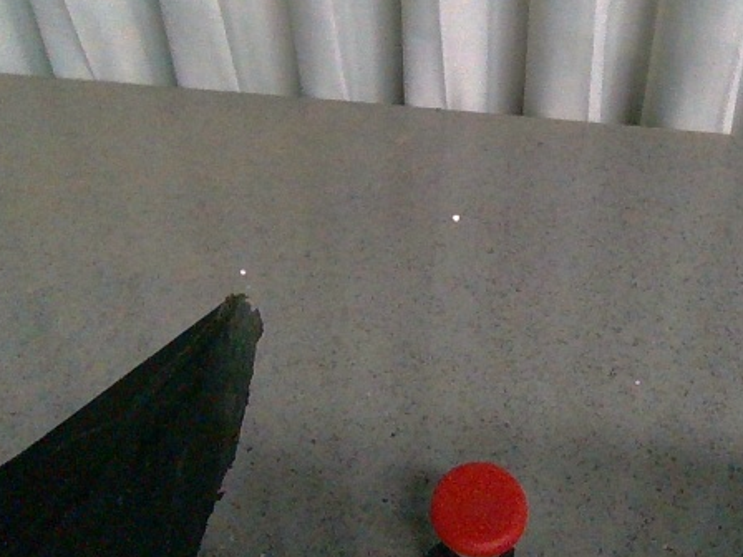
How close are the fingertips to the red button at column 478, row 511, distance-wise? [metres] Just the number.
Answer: 0.181
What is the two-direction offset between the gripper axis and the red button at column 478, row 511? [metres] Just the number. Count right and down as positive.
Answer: (-0.001, 0.164)
